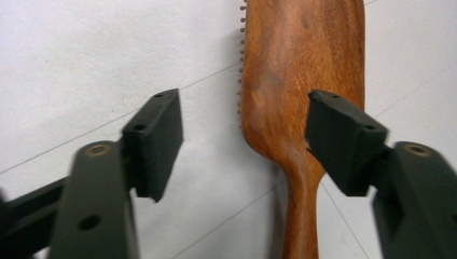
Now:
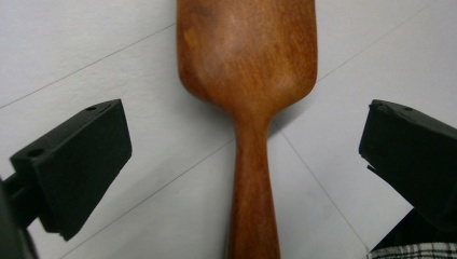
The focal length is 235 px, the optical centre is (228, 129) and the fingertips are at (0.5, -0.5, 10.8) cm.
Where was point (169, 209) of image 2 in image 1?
[219, 251]
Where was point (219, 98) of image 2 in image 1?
[280, 157]
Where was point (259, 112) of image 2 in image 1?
[314, 172]
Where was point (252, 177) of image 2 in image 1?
[304, 230]
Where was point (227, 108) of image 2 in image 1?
[286, 166]
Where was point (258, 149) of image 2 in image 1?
[310, 205]
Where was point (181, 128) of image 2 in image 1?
[232, 173]
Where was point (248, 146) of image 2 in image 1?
[301, 201]
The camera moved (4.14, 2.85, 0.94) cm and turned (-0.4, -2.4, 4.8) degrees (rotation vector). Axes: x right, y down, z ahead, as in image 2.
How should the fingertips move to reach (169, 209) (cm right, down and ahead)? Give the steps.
In image 1: (219, 251)
Lens distortion: small
With the camera's turn undone = (219, 251) rotated by (0.4, 2.4, -4.8) degrees = (239, 249)
Disparity in x = 239 − 169 = 70 px
Pixels from centre = 239 − 228 = 11 px
Depth = (focal length × move right − pixels from centre × move ahead) ÷ disparity = (235 × 4.14 − 11 × 0.94) ÷ 70 = (972.9 − 10.34) ÷ 70 = 962.56 ÷ 70 = 13.8 cm
Right of the camera = (x − centre x) × depth ÷ focal length = (169 − 228) × 13.8 ÷ 235 = -3.5 cm
Down from the camera = (y − centre y) × depth ÷ focal length = (209 − 129) × 13.8 ÷ 235 = 4.7 cm
From the fingertips = (right, down, depth) − fingertips = (-3.5, 4.7, 13.8) − (0.5, -0.5, 10.8) = (-4.0, 5.2, 3.0) cm
Would closing now pinch that exact spot? no
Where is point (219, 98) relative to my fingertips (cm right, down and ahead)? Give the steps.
In image 1: (280, 157)
Lens distortion: small
With the camera's turn undone = (280, 157) rotated by (0.4, 2.4, -4.8) degrees = (292, 151)
Disparity in x = 292 − 219 = 73 px
Pixels from centre = 292 − 228 = 64 px
Depth = (focal length × move right − pixels from centre × move ahead) ÷ disparity = (235 × 4.14 − 64 × 0.94) ÷ 73 = (972.9 − 60.16) ÷ 73 = 912.74 ÷ 73 = 12.5 cm
Right of the camera = (x − centre x) × depth ÷ focal length = (219 − 228) × 12.5 ÷ 235 = -0.5 cm
Down from the camera = (y − centre y) × depth ÷ focal length = (98 − 129) × 12.5 ÷ 235 = -1.6 cm
From the fingertips = (right, down, depth) − fingertips = (-0.5, -1.6, 12.5) − (0.5, -0.5, 10.8) = (-1.0, -1.1, 1.7) cm
Would closing now pinch that exact spot? no
